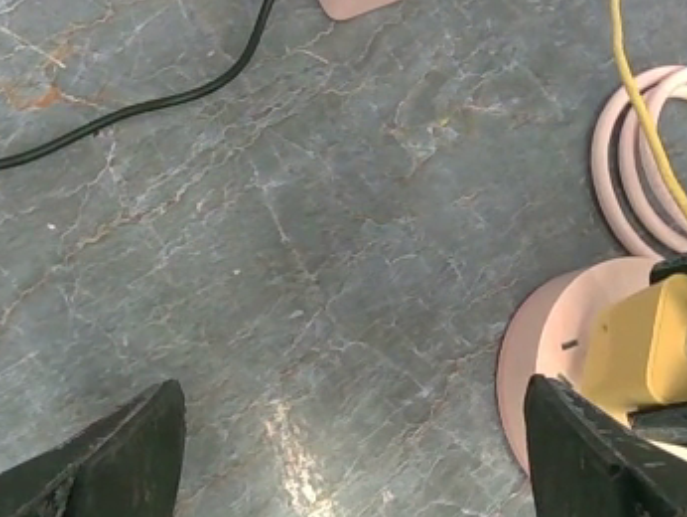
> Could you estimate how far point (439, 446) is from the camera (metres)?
0.29
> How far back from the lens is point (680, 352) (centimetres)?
23
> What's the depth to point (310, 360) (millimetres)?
278
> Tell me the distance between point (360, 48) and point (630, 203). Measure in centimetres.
14
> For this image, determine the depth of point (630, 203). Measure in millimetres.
341
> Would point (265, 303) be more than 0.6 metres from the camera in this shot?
Nope.
